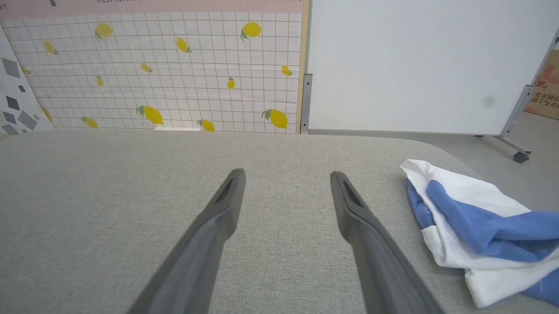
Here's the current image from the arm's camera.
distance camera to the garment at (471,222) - 22 cm
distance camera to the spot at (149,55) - 86 cm
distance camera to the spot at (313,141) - 45 cm
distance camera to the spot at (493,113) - 110 cm
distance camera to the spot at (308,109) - 109 cm
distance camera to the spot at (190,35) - 82 cm
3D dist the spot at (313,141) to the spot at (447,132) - 112 cm
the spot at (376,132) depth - 118 cm
